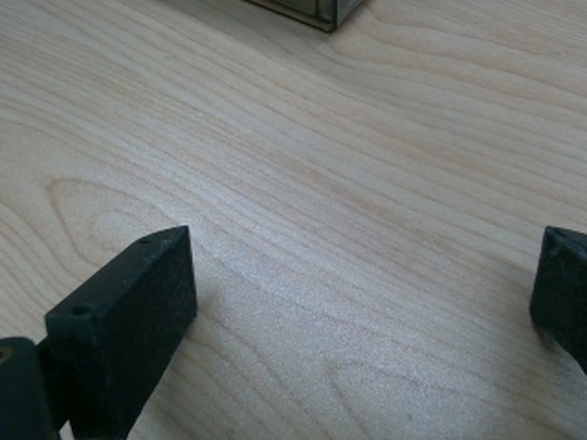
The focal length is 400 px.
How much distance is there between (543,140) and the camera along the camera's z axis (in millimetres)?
118

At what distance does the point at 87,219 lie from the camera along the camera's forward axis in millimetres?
118

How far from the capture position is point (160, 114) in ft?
0.443

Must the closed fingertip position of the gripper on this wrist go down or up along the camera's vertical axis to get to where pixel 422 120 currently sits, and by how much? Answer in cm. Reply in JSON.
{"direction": "up", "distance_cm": 3.9}

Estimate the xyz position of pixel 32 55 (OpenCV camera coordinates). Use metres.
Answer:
(-0.095, -0.060, 0.154)

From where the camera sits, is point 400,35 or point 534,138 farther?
point 400,35

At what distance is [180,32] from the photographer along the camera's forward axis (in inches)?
6.09

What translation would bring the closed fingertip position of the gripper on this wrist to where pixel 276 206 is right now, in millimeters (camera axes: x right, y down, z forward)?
(-23, -10, 4)

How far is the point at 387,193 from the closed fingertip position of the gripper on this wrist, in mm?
17

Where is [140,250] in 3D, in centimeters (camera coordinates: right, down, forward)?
(-2.8, 0.6, 7.6)

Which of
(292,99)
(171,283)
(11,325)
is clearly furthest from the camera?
(292,99)

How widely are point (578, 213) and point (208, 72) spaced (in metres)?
0.127

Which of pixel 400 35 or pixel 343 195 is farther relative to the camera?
pixel 400 35

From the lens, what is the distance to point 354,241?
107 millimetres

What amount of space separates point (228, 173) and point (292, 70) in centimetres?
4.7

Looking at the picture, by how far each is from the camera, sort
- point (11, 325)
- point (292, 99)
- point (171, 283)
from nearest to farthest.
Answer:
point (171, 283) < point (11, 325) < point (292, 99)

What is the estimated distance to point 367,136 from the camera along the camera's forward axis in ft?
0.407

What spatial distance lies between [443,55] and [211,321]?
0.387 feet

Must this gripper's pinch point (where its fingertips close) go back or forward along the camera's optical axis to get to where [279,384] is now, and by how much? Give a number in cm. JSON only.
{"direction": "back", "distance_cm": 1.9}

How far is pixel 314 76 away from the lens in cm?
13.8

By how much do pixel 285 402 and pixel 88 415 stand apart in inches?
1.67

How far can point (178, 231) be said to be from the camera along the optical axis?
8.3 centimetres

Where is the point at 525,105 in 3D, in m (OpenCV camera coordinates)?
(0.077, -0.038, 0.125)

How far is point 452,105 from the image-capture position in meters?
0.127

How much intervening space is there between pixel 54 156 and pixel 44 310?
0.050 metres

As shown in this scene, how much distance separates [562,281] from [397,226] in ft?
0.144

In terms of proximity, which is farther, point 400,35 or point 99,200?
point 400,35
